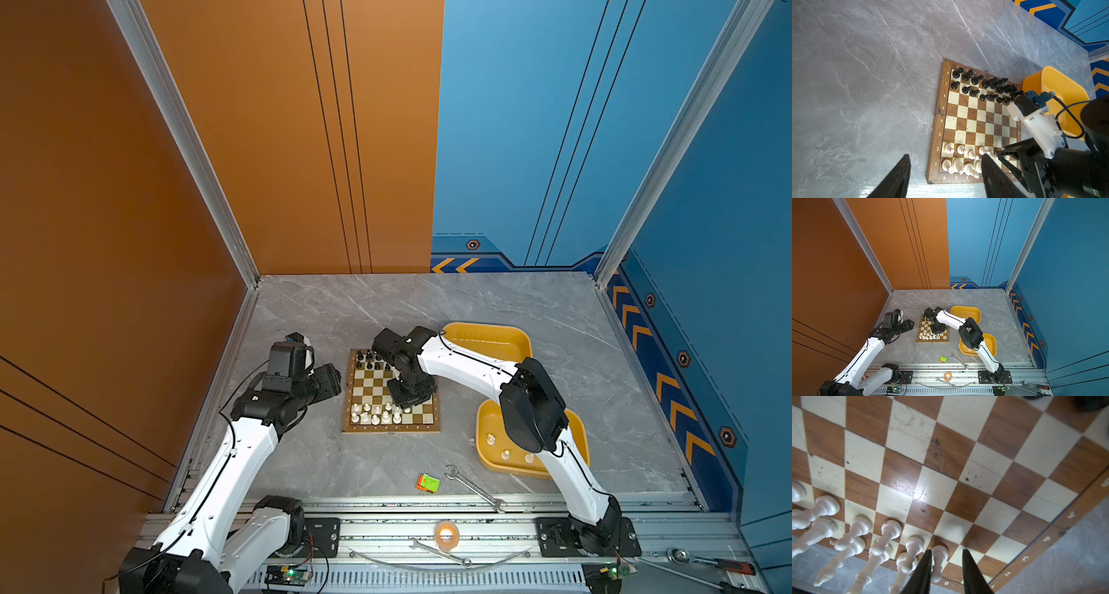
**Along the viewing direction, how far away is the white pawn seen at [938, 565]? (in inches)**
3.5 inches

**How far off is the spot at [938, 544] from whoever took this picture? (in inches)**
4.0 inches

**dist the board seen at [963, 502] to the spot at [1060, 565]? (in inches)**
5.5 inches

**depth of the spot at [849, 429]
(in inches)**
2.7 inches

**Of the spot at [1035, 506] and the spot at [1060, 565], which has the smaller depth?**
the spot at [1035, 506]

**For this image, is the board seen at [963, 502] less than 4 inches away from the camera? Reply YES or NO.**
YES

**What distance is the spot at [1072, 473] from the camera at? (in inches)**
2.7 inches

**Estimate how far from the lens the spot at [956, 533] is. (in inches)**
3.7 inches

